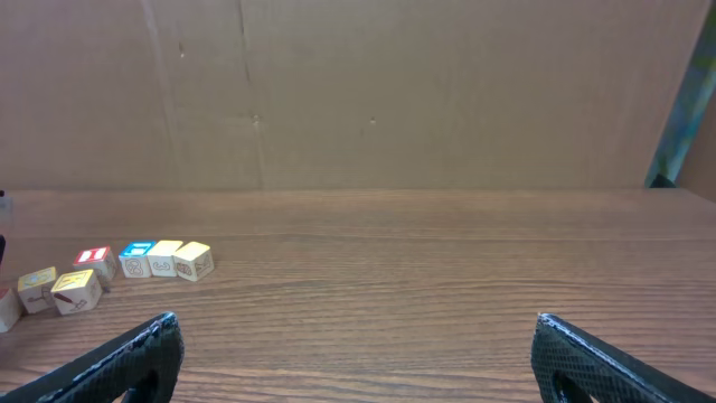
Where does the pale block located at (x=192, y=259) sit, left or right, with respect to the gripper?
left

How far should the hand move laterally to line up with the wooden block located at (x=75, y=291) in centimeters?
27.8 left

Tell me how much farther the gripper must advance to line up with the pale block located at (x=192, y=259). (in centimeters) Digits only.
26.0

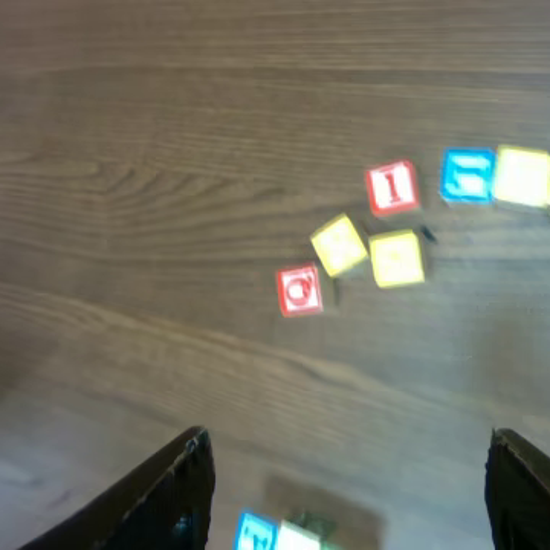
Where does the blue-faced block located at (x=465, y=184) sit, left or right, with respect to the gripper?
right

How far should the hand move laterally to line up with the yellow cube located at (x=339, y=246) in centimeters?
0.6 left

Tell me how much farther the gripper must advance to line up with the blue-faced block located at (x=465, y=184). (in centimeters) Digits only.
21.7

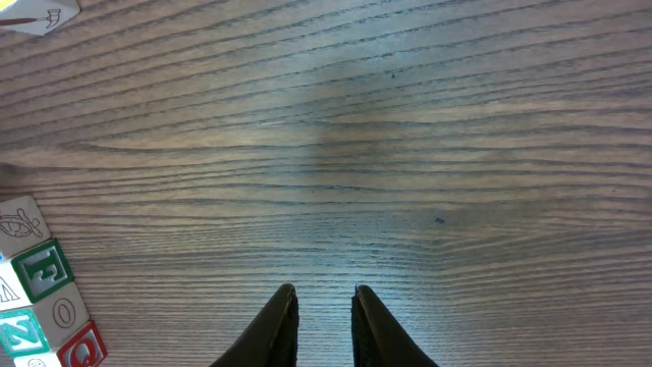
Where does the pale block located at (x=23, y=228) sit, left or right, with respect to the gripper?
left

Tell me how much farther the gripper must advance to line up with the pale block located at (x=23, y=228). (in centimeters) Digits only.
9.5

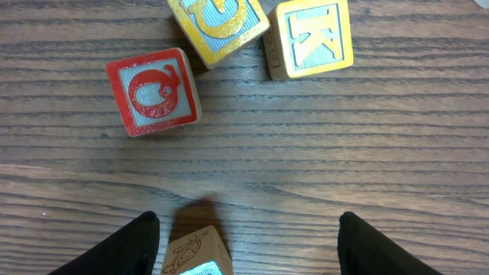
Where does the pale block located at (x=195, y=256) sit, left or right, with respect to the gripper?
left

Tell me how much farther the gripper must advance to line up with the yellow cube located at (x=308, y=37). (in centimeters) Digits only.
3.6

